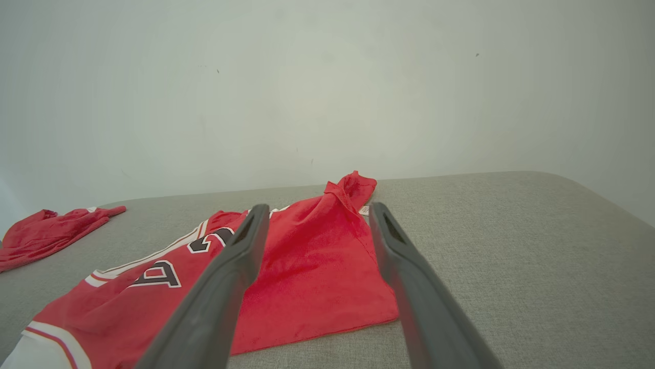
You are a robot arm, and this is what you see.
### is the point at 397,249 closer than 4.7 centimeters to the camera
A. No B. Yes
A

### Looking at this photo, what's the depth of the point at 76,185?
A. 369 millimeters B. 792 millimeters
B

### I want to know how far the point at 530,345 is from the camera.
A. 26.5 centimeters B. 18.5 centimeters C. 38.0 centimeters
B

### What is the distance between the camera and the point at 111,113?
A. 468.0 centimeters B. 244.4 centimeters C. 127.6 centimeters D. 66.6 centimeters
D

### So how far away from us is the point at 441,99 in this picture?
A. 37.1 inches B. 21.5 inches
B

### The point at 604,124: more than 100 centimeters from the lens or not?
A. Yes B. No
B

